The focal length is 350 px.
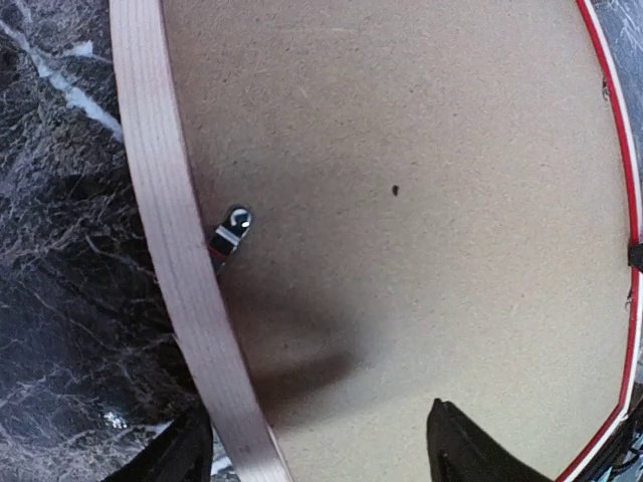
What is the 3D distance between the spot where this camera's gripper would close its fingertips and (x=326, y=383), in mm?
30

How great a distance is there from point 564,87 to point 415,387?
19.3 cm

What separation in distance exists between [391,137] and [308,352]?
0.086 meters

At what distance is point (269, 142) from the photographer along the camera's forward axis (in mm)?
112

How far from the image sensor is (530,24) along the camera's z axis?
0.490 ft

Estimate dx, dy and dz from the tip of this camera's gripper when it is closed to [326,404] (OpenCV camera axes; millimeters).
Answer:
(3, 8, 30)

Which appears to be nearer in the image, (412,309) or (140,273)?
(140,273)

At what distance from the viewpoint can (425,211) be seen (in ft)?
0.427

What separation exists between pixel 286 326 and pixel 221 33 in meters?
0.107

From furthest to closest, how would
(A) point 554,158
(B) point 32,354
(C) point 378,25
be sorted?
1. (A) point 554,158
2. (C) point 378,25
3. (B) point 32,354

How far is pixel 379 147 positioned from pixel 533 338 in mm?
132

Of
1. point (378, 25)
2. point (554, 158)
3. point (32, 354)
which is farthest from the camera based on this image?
point (554, 158)

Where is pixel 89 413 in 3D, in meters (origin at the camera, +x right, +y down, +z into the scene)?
(-0.080, 0.061, 0.095)

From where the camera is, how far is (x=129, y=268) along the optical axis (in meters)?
0.101

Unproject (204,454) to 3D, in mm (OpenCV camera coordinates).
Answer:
(-33, 64, 87)

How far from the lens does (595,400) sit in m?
0.187

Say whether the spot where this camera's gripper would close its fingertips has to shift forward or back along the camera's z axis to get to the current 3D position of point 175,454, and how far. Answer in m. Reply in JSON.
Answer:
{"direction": "back", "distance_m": 0.023}

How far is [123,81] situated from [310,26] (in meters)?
0.073

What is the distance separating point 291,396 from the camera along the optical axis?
11.8cm

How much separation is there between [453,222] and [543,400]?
0.444 ft

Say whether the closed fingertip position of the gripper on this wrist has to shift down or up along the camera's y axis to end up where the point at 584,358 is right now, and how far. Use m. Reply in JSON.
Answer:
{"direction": "down", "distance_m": 0.025}

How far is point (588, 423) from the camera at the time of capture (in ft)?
0.614

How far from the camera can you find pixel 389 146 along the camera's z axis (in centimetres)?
12.5

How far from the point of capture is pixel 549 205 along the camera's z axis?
153mm

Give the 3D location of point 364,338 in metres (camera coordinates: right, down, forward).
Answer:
(0.019, 0.036, 0.125)

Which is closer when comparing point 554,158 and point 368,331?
point 368,331

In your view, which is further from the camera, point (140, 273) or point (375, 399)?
point (375, 399)
